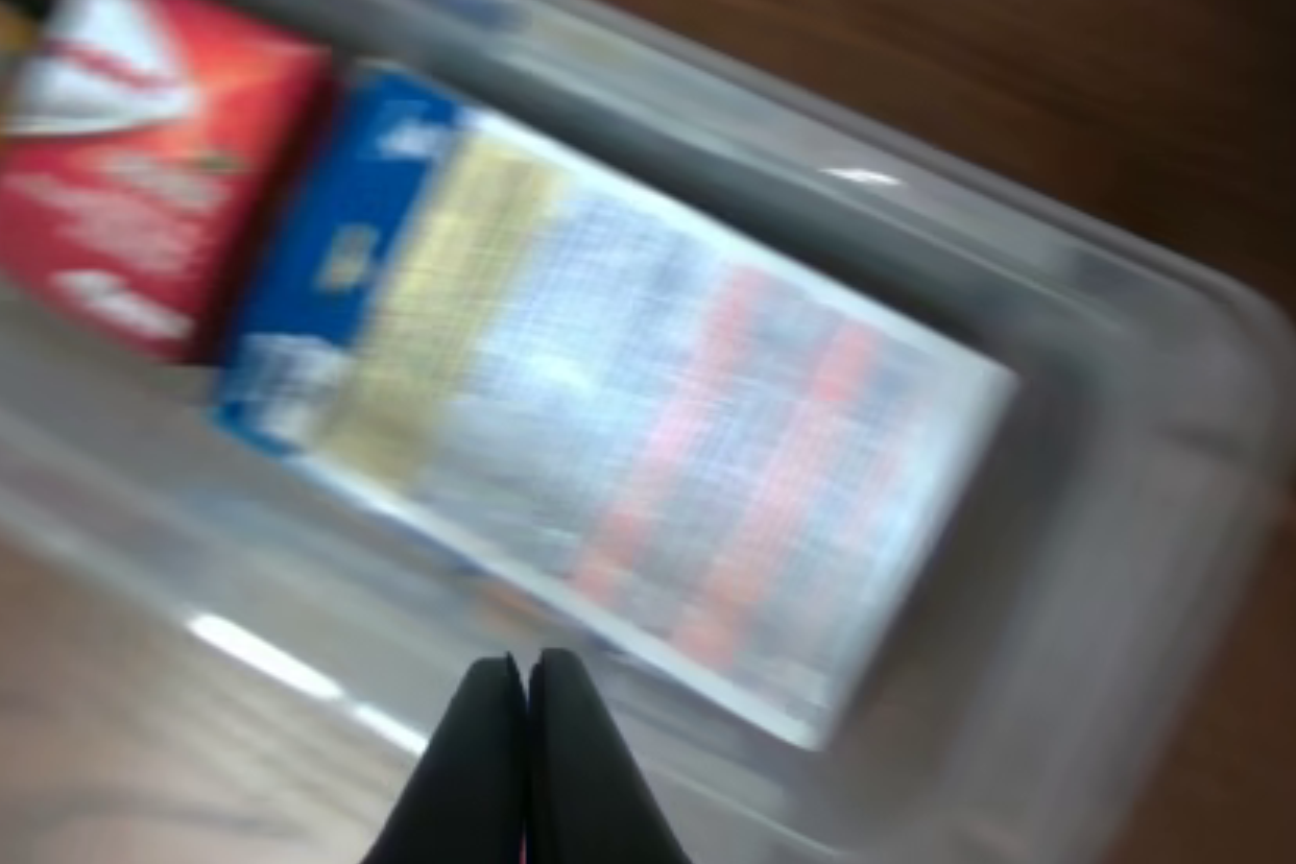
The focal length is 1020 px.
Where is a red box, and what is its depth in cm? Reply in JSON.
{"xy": [167, 86], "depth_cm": 24.9}
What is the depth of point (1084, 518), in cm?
25.8
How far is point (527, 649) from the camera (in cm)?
27.5
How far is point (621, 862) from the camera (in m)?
0.058
